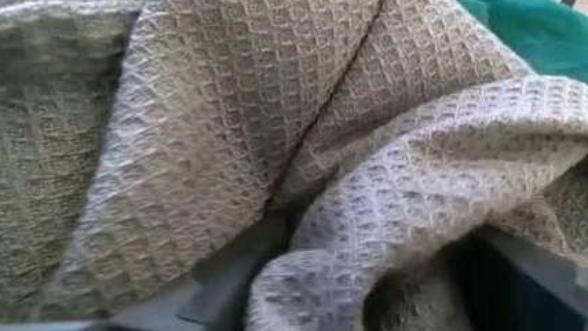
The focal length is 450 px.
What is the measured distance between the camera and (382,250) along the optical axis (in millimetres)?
73

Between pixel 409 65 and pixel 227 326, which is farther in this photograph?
pixel 409 65

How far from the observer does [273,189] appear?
0.344 feet

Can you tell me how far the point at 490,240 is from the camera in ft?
0.278

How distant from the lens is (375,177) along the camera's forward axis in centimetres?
8.3

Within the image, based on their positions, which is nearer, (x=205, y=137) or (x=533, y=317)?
(x=533, y=317)

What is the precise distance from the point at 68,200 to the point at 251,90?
0.158 feet

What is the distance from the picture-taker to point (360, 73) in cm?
9.9

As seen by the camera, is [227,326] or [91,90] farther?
[91,90]

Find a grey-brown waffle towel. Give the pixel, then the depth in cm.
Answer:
[298, 113], 10.0 cm

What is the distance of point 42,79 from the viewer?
101 mm

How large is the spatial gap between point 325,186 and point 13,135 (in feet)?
0.225

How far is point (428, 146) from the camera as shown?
83 mm

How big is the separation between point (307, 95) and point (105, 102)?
4.7 centimetres

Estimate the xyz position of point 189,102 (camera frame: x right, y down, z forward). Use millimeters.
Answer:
(-22, -13, 96)

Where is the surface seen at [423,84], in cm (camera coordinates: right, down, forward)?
(2.9, -1.8, 9.7)

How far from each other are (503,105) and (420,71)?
0.021 m

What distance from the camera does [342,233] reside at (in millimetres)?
79
